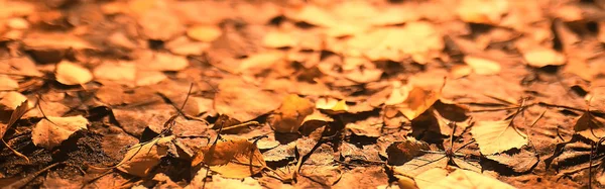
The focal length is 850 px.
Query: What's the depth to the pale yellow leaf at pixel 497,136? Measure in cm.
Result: Estimated at 65.6cm.
